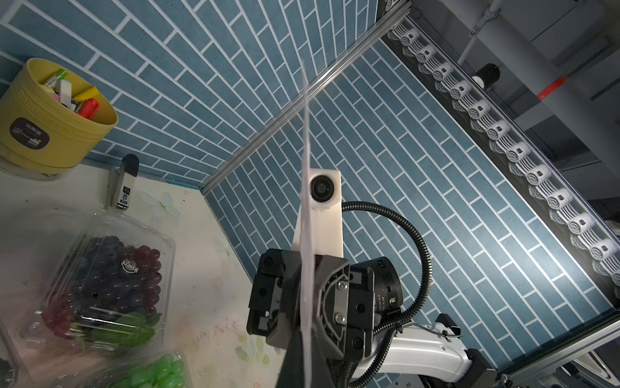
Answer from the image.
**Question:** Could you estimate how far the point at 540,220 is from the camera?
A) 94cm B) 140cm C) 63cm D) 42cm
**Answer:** C)

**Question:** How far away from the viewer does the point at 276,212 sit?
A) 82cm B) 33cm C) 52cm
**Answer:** A)

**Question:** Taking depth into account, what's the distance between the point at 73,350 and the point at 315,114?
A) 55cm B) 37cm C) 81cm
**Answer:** C)

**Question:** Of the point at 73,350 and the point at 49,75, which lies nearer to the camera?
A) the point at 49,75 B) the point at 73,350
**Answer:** B)

